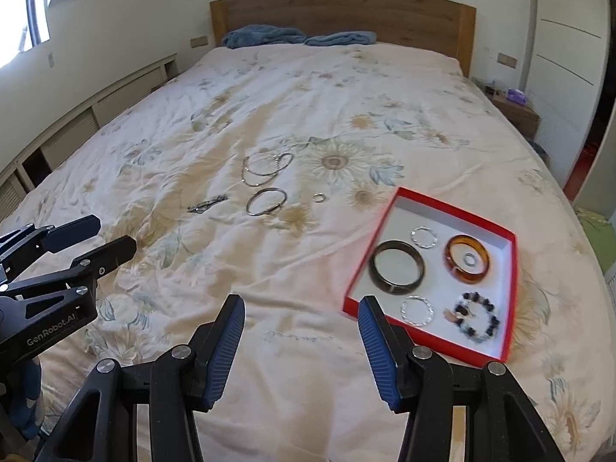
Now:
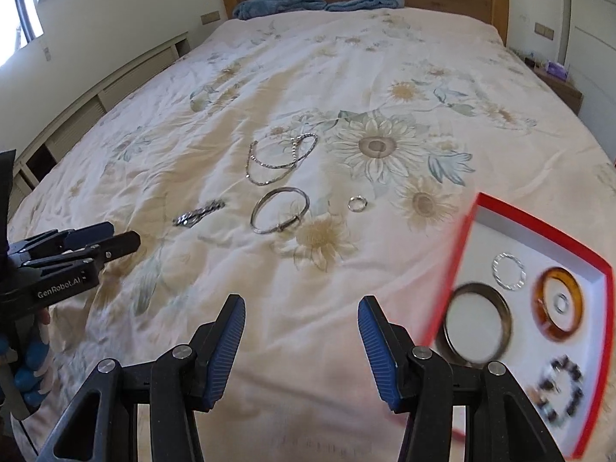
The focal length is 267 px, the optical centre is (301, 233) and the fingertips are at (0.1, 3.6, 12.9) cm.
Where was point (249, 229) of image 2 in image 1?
[245, 213]
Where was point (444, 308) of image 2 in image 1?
[371, 254]
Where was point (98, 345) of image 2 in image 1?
[126, 294]
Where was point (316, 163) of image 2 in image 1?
[292, 172]
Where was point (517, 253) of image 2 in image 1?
[430, 227]
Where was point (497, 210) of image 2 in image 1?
[414, 199]
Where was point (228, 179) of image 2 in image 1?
[229, 182]
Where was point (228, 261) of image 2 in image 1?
[232, 232]
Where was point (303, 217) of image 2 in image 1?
[283, 205]
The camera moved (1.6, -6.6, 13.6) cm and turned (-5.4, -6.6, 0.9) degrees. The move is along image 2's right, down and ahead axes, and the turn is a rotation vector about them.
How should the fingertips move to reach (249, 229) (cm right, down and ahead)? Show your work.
In image 1: (245, 213)
Lens distortion: small
With the camera's turn undone = (245, 213) rotated by (5.4, 6.6, -0.9) degrees = (276, 189)
Parallax in y = 189 - 229 = -40 px
Pixels from centre = 189 - 233 = -44 px
Depth = (focal length × move down - pixels from centre × move ahead) / parallax = (267 × (-6.6) - (-44) × 13.6) / (-40) = (-1762.2 - (-598.4)) / (-40) = -1163.8 / (-40) = 29.1 cm
Right of the camera = (x - centre x) × depth / focal length = (249 - 301) × 29.1 / 267 = -5.7 cm
Down from the camera = (y - centre y) × depth / focal length = (229 - 233) × 29.1 / 267 = -0.4 cm
Offset = (right, down, depth) - fingertips = (-5.7, -0.4, 29.1) - (0.1, 3.6, 12.9) = (-5.8, -4.0, 16.2) cm
Between the fingers? no
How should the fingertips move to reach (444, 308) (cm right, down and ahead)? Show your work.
In image 1: (371, 254)
Lens distortion: too large to triangulate
Estimated depth ≈ 16.2 cm
Right of the camera ≈ 10.0 cm
Down from the camera ≈ 5.3 cm
Offset = (right, down, depth) - fingertips = (10.0, 5.3, 16.2) - (0.1, 3.6, 12.9) = (9.9, 1.7, 3.3) cm
Between the fingers? no
